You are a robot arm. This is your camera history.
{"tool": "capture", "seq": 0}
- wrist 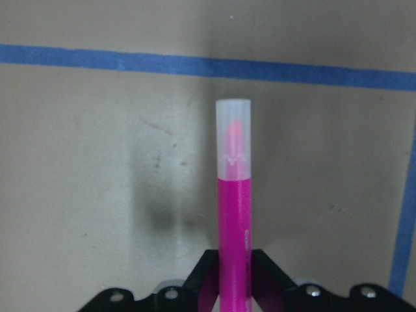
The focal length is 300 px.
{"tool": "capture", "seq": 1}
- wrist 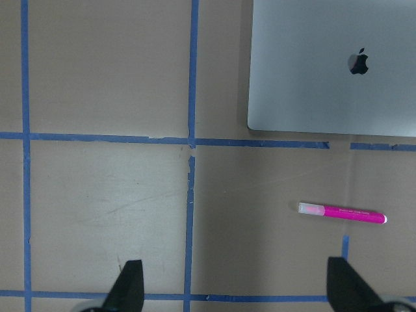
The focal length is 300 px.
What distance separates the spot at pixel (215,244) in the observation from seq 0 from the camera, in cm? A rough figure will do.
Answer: 18
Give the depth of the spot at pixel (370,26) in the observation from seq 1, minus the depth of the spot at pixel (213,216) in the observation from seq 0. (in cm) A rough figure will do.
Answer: 26
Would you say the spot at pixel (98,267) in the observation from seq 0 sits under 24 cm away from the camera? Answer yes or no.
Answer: yes
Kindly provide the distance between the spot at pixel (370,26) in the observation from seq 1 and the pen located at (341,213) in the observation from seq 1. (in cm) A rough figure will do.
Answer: 28
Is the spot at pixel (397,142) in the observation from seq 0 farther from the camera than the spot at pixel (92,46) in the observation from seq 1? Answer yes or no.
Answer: no
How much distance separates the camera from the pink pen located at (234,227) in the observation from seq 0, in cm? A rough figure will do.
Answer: 14
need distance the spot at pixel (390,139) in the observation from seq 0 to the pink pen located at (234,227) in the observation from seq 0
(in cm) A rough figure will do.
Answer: 11
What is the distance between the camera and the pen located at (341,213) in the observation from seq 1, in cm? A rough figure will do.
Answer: 45
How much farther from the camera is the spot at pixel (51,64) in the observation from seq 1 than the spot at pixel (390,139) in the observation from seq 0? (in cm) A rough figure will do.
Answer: 26
